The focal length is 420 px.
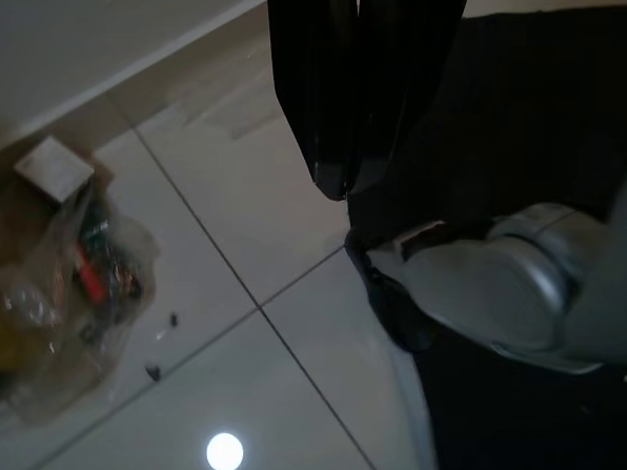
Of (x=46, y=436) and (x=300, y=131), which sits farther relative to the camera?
(x=46, y=436)

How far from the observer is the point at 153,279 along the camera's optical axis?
2.008ft

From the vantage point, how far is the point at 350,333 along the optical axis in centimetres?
60.1

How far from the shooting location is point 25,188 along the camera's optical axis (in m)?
0.569

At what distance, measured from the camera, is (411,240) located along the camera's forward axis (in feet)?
1.394

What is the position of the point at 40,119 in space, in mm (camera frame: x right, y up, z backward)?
(-390, 165, -577)

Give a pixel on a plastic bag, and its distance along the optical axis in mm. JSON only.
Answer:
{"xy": [44, 295], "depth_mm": 488}

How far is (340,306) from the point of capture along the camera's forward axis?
61.3 cm

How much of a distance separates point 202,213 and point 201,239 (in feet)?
0.138

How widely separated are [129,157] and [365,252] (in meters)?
0.416

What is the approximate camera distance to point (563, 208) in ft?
0.839

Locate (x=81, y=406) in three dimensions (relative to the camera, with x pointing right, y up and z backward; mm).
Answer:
(-308, -228, -534)

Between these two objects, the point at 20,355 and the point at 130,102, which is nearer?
the point at 20,355

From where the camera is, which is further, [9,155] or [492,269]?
[9,155]

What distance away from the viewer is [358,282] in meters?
0.624

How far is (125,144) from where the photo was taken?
0.681 metres

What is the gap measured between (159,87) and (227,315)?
0.382 m

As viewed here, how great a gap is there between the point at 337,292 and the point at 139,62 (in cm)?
45.5
